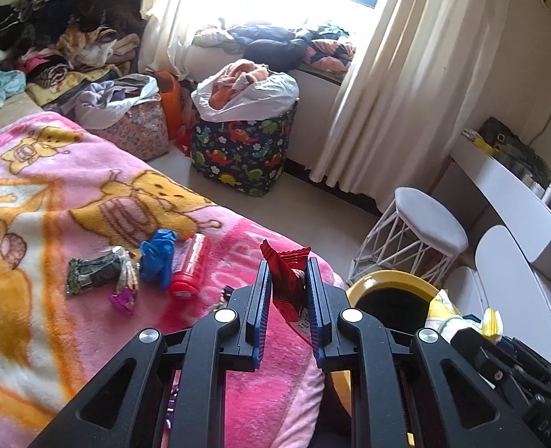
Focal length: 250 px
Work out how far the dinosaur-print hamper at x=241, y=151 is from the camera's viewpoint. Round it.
109 centimetres

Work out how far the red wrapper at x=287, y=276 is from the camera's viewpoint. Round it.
11 centimetres

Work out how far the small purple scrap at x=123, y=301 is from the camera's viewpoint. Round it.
21 centimetres

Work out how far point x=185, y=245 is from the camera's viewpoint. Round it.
31 centimetres

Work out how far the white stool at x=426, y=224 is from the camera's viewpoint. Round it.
71 centimetres

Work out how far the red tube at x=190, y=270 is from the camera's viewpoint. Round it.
26 centimetres

